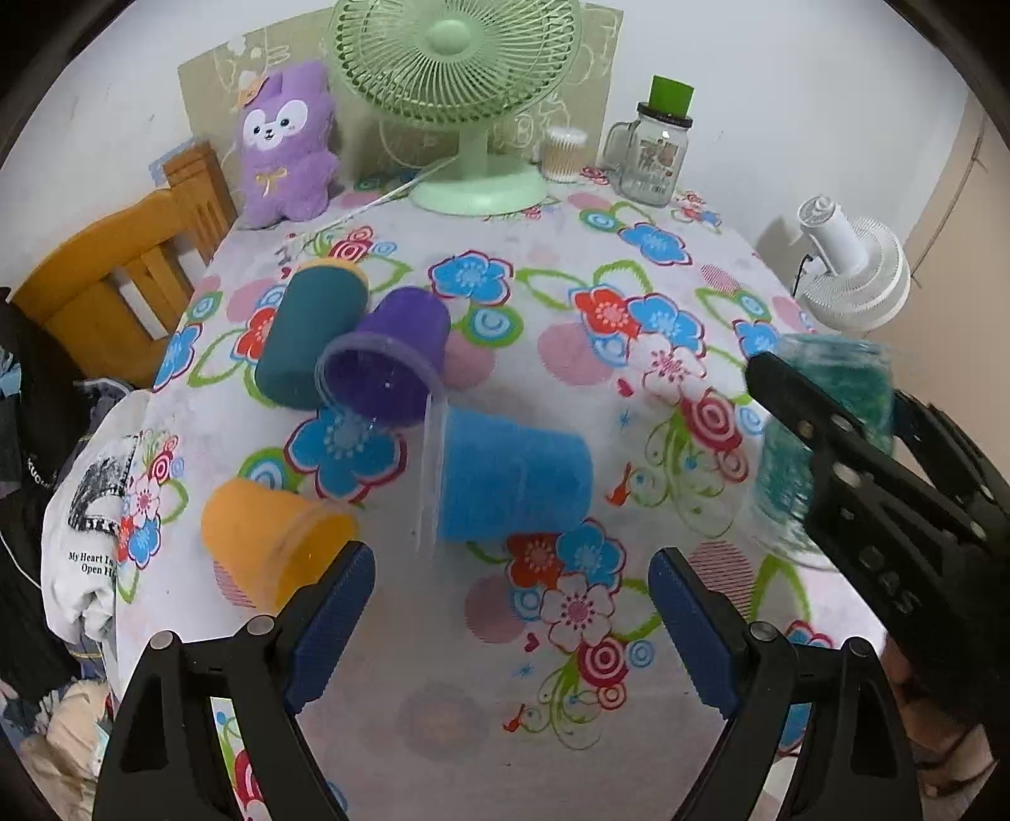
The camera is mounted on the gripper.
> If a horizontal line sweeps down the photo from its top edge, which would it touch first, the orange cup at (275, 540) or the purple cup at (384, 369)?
The purple cup
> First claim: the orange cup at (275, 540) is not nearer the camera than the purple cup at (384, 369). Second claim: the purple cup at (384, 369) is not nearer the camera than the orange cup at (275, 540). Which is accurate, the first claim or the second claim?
The second claim
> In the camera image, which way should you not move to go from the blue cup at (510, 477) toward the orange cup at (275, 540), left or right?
Right
